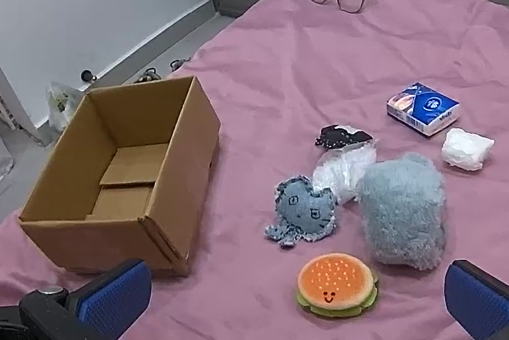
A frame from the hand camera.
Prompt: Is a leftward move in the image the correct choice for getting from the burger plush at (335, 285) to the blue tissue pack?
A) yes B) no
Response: B

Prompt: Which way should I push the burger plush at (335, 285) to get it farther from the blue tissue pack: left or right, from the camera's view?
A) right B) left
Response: B

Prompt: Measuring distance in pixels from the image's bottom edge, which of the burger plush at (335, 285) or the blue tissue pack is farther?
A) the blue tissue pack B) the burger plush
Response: A

